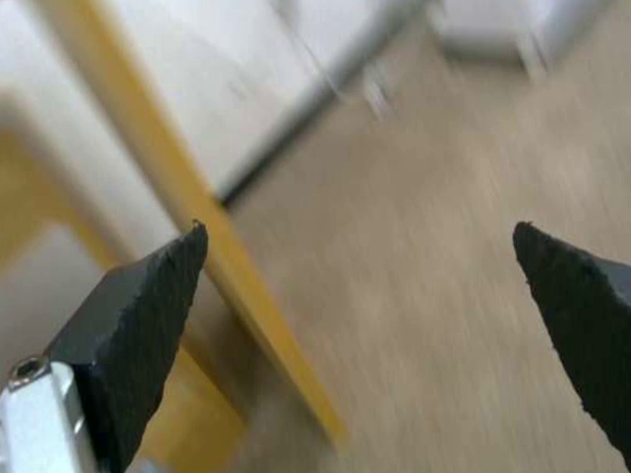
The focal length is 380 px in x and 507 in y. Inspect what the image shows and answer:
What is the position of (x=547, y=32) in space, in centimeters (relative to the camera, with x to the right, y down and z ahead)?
(52.1, -34.5, 81.8)

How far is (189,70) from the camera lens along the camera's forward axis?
1.00m

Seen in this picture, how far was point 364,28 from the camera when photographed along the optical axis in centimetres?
127.2

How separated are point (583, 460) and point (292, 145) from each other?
98.1cm

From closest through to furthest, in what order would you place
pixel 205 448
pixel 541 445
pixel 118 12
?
pixel 541 445 < pixel 205 448 < pixel 118 12

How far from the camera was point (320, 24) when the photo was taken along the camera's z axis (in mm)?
1175

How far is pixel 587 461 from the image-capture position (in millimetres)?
444

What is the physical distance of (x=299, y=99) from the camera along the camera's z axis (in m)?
1.21

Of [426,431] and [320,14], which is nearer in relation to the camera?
[426,431]

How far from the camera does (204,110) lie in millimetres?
1051

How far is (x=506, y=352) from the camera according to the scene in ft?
1.86

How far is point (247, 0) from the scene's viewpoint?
1036 millimetres

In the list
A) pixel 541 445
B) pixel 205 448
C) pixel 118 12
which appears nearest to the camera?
pixel 541 445

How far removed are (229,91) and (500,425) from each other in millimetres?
907

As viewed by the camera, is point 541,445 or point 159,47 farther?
point 159,47

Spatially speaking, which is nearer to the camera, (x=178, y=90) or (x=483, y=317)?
(x=483, y=317)

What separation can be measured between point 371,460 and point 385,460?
0.071 feet

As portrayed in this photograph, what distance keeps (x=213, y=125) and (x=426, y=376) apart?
2.551ft

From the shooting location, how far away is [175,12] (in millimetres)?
952

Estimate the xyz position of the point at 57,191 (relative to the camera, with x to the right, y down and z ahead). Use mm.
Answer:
(-276, -36, 414)

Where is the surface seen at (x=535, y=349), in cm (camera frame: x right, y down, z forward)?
(33.1, 12.8, 54.8)

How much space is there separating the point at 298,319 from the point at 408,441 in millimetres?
318

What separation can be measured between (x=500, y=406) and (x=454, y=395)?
0.07 meters
